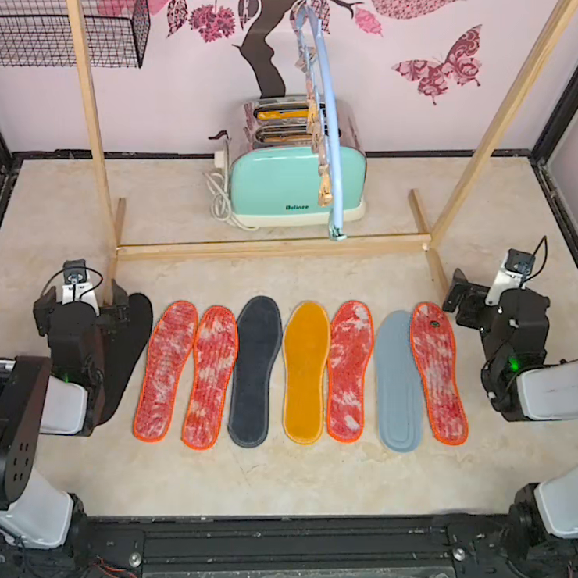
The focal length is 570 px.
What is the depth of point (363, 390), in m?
0.904
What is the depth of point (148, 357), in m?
0.933
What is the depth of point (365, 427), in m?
0.864
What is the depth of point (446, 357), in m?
0.932
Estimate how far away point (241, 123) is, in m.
1.073
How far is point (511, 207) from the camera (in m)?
1.138
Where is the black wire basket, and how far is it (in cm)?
(0, 34), 107.6 cm
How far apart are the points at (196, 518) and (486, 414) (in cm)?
46.5
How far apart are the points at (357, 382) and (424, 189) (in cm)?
46.5
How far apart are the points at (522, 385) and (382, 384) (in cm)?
25.4
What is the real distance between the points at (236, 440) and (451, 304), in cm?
39.5
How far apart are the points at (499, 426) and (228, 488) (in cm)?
42.4
